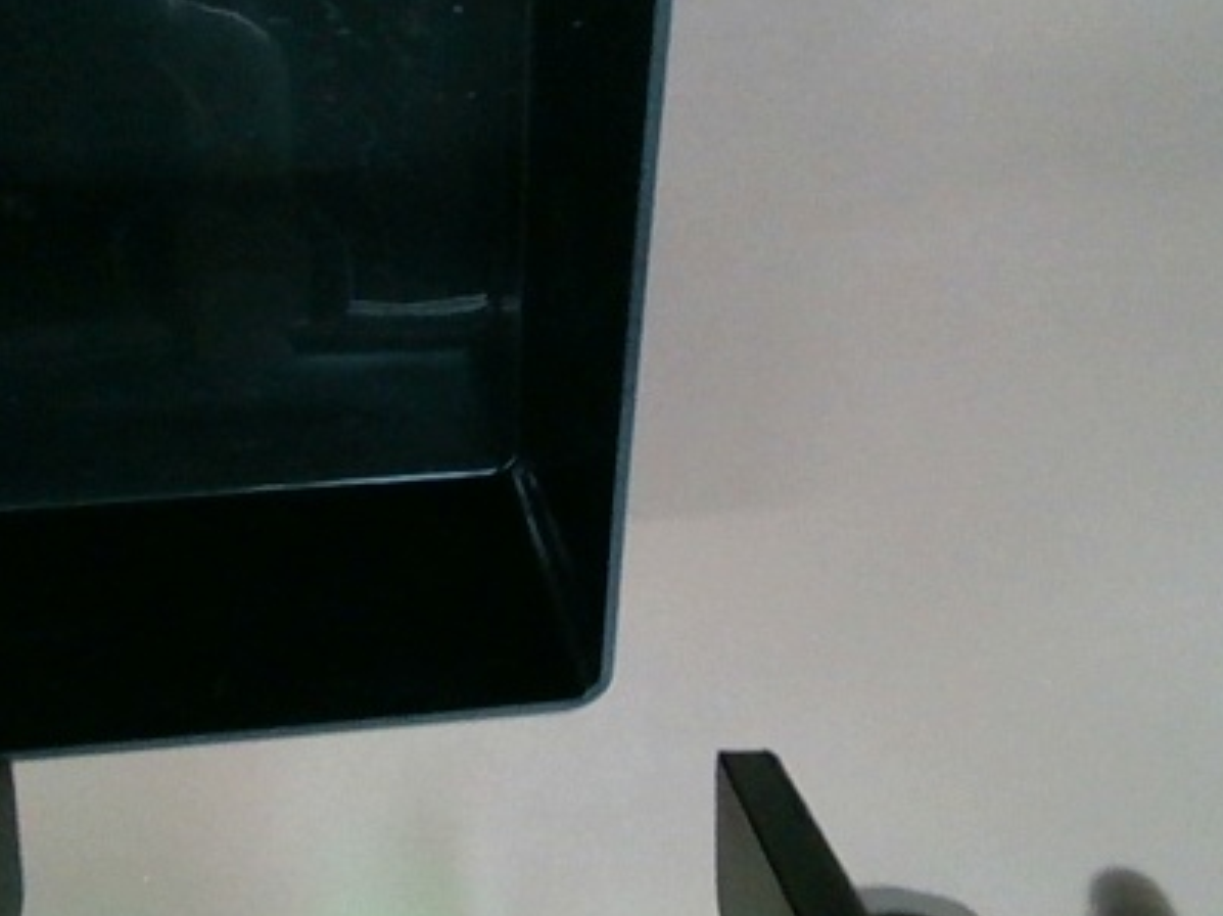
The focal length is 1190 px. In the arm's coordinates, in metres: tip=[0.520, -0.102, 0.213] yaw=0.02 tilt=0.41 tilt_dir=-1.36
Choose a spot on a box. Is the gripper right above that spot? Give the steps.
Box: pixel (636, 215)
Spot straight below the gripper: (339, 174)
Error right in the picture ≈ 0.066 m
Error up in the picture ≈ 0.026 m, ignoring height (the point only appears below the landing spot because of the viewpoint)
Picture right, in the arm's axes = (cos(yaw), sin(yaw)) = (cos(0.02), sin(0.02)) = (1.000, 0.020)
Picture up, in the arm's axes = (-sin(yaw), cos(yaw)) = (-0.020, 1.000)
Move = error right * picture right + error up * picture up = 0.066 * (1.000, 0.020) + 0.026 * (-0.020, 1.000) = (0.065, 0.027) m
New position = tip + move = (0.520, -0.102) + (0.065, 0.027) = (0.585, -0.075) m
Distance to move = sqrt(0.065^2 + 0.027^2) = 0.070 m
Lined up (within 0.02 m)? 0.070 >= 0.02, so no
